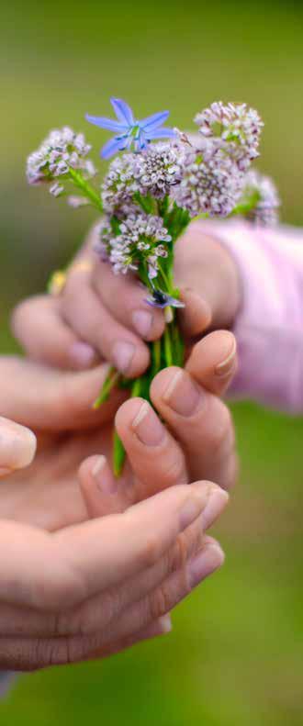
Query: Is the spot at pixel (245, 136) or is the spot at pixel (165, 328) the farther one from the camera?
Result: The spot at pixel (165, 328)
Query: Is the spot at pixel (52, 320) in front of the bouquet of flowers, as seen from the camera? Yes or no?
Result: No
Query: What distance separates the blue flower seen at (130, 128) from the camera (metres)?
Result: 0.342 m
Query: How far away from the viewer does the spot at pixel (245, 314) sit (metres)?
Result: 0.509 m
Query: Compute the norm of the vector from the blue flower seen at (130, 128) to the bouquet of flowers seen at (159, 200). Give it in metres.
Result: 0.025 m
